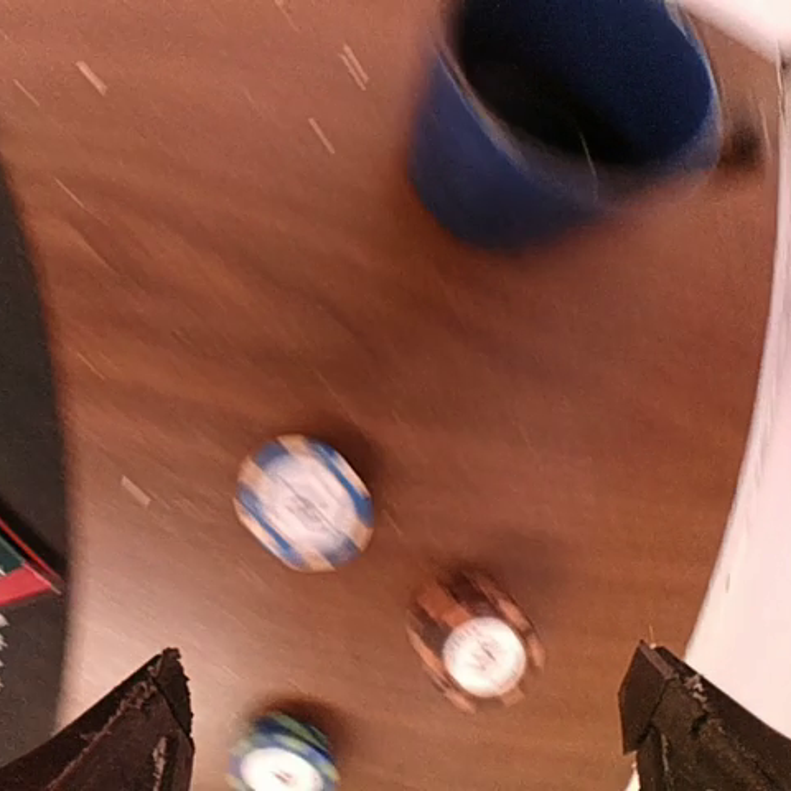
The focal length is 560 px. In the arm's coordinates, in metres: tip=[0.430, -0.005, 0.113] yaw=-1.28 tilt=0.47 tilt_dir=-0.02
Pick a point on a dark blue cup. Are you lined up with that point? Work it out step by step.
Dark blue cup: at (564, 106)
Spot straight below the gripper: (365, 554)
Offset right in the image ≈ 0.077 m
Offset up in the image ≈ 0.167 m
Image right, in the arm's axes = (cos(yaw), sin(yaw)) = (cos(-1.28), sin(-1.28)) = (0.287, -0.958)
Image up, in the arm's axes = (-sin(yaw), cos(yaw)) = (0.958, 0.287)
Move = offset right * image right + offset up * image up = 0.077 * (0.287, -0.958) + 0.167 * (0.958, 0.287) = (0.182, -0.026) m
Goal = tip + move = (0.430, -0.005) + (0.182, -0.026) = (0.612, -0.031) m
Length of the move = sqrt(0.182^2 + (-0.026)^2) = 0.184 m
Lined up (within 0.02 m)? 0.184 >= 0.02, so no
